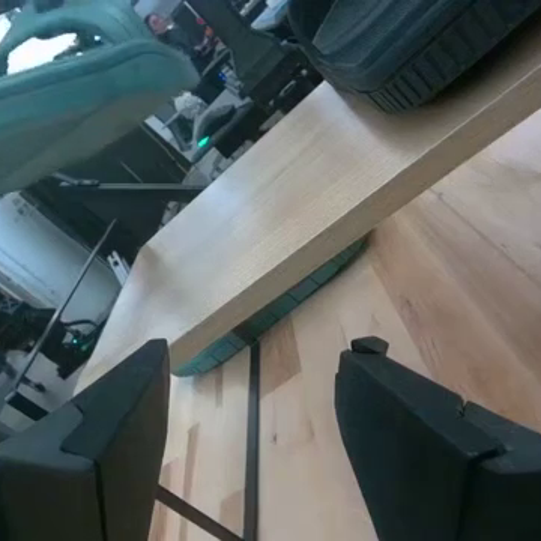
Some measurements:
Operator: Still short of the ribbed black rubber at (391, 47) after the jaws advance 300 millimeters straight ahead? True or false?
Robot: false
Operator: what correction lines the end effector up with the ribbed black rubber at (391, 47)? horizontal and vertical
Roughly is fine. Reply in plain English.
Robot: 65 millimeters right and 72 millimeters up, then it's aligned.
